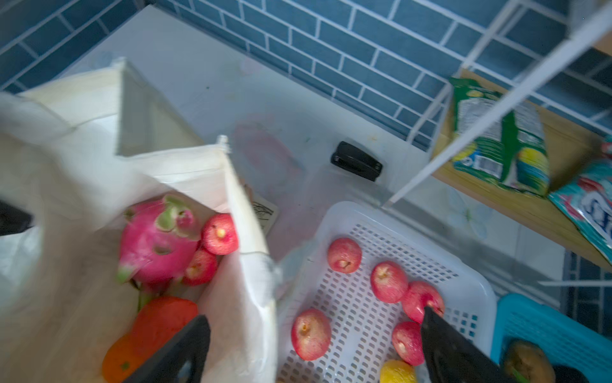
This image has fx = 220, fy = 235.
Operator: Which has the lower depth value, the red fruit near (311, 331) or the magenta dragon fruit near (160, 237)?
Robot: the magenta dragon fruit
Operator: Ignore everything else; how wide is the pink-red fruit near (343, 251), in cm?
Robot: Best guess: 5.5 centimeters.
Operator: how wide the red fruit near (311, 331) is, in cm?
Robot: About 5.7 centimeters.
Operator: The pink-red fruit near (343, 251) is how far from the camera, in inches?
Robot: Maybe 13.4 inches.
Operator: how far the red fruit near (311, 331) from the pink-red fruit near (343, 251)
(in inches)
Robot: Roughly 4.5 inches.
